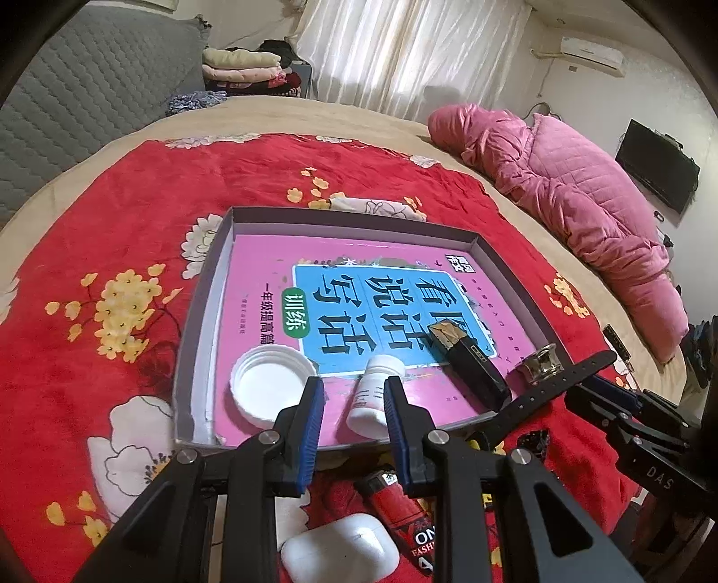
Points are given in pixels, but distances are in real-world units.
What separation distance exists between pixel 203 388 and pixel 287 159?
40.0 cm

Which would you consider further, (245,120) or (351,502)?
(245,120)

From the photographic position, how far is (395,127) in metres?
1.049

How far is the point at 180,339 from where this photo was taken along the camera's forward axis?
6.49 inches

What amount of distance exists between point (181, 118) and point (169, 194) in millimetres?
731

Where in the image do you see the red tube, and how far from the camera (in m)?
[406,515], 0.124 m

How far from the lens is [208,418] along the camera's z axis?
135mm

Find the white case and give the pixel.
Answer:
(340, 554)

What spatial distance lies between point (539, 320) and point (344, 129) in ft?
2.724

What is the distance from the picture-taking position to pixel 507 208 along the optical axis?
61.6cm

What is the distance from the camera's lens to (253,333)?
184 mm

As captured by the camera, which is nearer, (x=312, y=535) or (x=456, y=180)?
(x=312, y=535)

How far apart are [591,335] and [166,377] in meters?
0.499

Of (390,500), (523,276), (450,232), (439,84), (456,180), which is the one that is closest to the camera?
(390,500)

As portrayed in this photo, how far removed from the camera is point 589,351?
27.8 cm

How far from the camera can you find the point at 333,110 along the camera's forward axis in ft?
3.493

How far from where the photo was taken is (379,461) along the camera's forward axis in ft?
0.495

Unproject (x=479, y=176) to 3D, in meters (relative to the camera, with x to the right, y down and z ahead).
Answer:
(0.408, -0.457, 0.766)

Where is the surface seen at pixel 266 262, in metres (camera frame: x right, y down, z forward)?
(-0.081, -0.046, 0.237)
